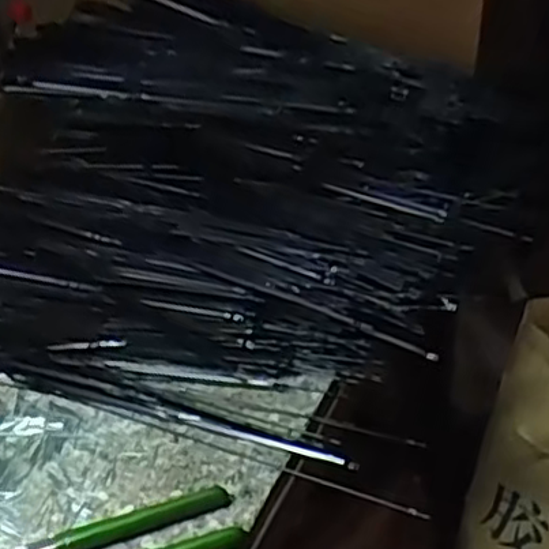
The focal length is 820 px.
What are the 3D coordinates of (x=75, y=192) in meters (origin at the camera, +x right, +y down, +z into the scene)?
(-0.156, -0.064, 0.643)

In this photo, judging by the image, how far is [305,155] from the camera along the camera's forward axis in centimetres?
62.4

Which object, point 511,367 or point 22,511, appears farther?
point 511,367

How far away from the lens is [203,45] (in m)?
0.695

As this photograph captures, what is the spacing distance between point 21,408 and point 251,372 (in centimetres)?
15.9

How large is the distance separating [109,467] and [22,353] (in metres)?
0.121

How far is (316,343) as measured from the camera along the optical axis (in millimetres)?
555

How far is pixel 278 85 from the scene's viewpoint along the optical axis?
638mm

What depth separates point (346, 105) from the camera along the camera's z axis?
62.6 cm

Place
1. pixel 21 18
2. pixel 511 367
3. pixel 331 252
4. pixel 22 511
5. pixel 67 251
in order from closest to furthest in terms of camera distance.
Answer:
pixel 22 511, pixel 331 252, pixel 67 251, pixel 511 367, pixel 21 18

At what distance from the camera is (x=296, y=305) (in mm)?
545

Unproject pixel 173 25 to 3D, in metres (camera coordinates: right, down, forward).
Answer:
(-0.088, -0.213, 0.727)

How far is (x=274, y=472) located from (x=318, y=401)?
70 millimetres

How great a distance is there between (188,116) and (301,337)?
22.2 cm

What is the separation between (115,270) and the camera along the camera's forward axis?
1.984 feet

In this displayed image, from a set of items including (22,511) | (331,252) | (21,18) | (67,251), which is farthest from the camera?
(21,18)

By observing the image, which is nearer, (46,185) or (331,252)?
(331,252)

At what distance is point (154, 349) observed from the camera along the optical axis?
0.573 metres

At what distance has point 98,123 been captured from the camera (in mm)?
681

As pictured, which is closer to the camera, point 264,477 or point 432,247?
point 264,477

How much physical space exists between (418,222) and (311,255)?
92 mm

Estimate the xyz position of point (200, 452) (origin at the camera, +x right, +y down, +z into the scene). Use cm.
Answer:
(-4.6, 11.1, 50.3)

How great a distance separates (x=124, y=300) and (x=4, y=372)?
0.328ft
